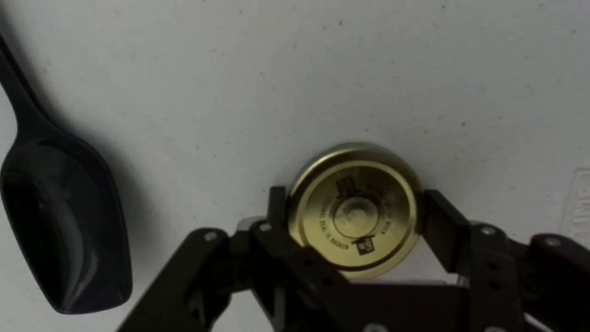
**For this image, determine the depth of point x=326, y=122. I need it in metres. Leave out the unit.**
0.154

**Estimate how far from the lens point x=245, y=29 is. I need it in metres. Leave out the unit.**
0.139

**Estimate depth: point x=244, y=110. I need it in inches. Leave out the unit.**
6.0

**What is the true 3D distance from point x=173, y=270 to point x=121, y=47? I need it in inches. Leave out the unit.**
3.9

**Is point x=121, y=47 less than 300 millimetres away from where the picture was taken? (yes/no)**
yes

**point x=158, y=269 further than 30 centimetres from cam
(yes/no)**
no

